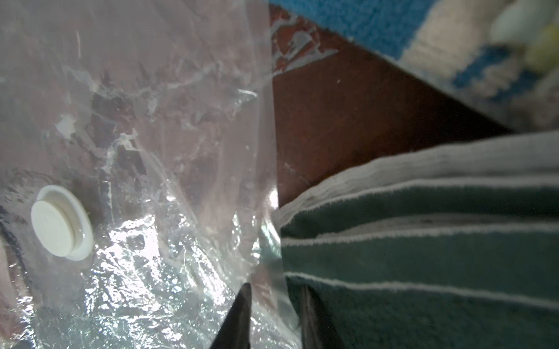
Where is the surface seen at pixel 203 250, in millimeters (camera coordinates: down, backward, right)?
(45, -136, -48)

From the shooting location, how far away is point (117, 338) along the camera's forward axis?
0.649 feet

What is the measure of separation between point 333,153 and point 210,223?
0.270 ft

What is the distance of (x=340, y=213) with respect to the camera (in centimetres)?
8.6

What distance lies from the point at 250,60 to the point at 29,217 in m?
0.243

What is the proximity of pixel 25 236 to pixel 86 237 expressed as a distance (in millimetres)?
90

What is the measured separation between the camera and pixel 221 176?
0.382ft

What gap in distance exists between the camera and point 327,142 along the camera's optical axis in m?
0.095

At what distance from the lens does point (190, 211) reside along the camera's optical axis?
0.130m

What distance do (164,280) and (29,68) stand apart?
16.2 cm

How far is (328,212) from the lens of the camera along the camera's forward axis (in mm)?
88

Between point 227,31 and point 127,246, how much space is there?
0.155 metres

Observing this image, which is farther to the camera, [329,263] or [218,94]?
[218,94]

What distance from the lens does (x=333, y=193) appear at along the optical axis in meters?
0.089

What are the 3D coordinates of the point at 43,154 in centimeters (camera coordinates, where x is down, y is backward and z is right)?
(-1.4, -15.8, -17.8)

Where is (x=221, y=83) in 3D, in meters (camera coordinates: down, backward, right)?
(-0.041, -0.101, -0.028)

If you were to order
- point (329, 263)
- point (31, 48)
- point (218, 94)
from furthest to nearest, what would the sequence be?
point (31, 48) → point (218, 94) → point (329, 263)

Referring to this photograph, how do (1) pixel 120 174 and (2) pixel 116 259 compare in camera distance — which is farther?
(2) pixel 116 259

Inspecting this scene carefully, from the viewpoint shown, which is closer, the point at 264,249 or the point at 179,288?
the point at 264,249

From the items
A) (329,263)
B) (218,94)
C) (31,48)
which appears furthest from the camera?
(31,48)

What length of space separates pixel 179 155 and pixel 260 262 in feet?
0.243

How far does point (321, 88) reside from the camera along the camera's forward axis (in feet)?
0.294

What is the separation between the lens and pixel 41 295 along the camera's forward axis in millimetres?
220
